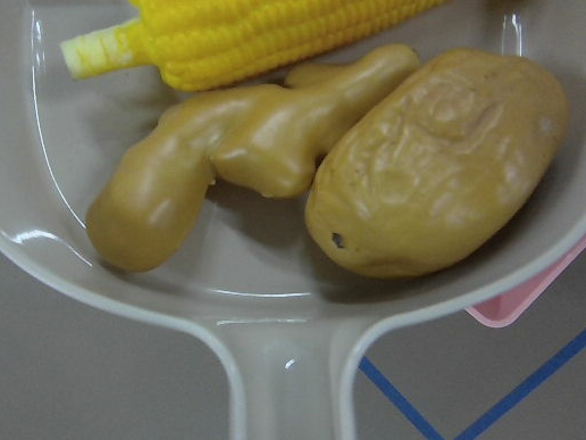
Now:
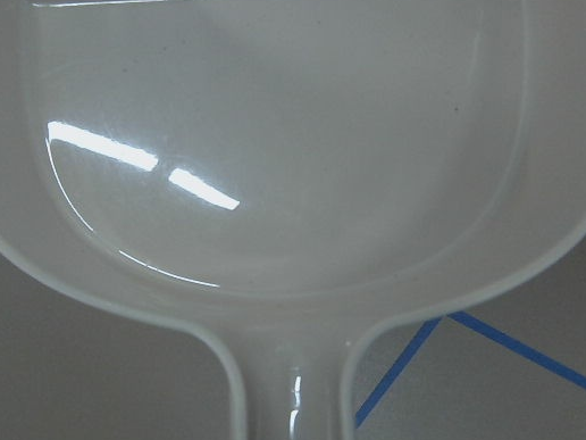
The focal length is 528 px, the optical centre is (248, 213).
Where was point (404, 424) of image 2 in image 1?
out of view
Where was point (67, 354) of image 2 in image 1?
[58, 382]
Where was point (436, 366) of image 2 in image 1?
out of view
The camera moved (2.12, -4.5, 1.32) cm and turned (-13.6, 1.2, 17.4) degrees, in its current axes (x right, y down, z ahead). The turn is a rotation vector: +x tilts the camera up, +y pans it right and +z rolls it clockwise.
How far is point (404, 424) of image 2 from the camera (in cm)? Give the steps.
Match in image 1: out of view, so can't triangulate
Depth ≈ 47.6 cm
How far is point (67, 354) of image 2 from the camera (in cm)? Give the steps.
Match in image 1: (58, 382)
Lens distortion: small
Corrected for the turn = (58, 382) rotated by (13.6, -1.2, -17.4) degrees = (95, 301)
Parallax in y = 301 − 354 = -53 px
Pixels from centre = 301 − 213 = 88 px
Depth = (focal length × move down − pixels from centre × move ahead) ÷ parallax = (528 × (-4.5) − 88 × 1.32) ÷ (-53) = (-2376 − 116.16) ÷ (-53) = -2492.16 ÷ (-53) = 47.0 cm
